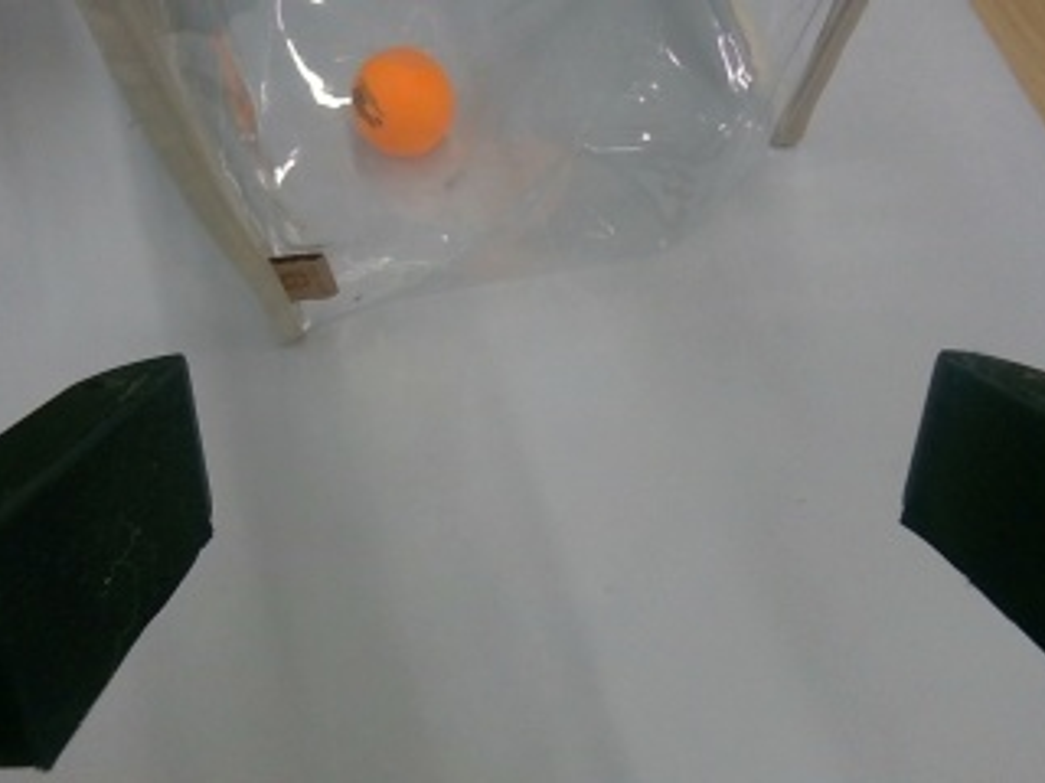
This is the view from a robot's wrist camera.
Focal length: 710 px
Input: Measuring x from the photo's centre, increasing to the right, is the small brown tag seen at (305, 278)'s horizontal error positive or negative?
Output: negative
Input: Which side of centre, left or right, is the only one the small brown tag seen at (305, 278) is absent from?
Output: right
